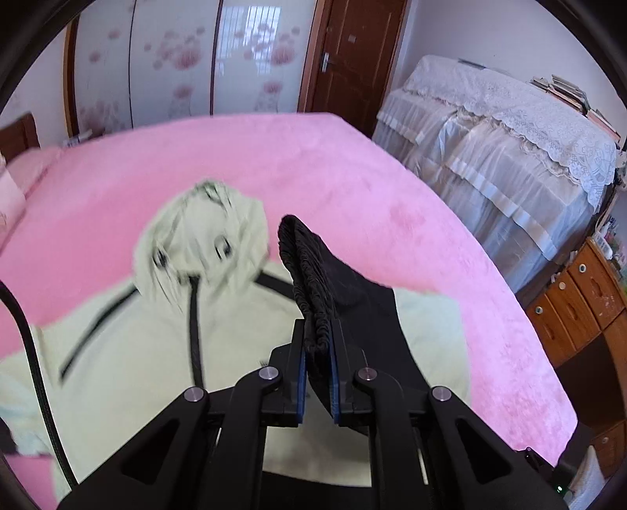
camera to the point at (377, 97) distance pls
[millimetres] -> 2283 mm or so.
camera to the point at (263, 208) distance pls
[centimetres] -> Depth: 49.7 cm.
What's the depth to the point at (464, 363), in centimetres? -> Around 30.4 cm.
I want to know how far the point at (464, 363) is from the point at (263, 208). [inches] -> Approximately 19.0 in.
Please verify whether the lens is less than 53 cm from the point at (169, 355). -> Yes
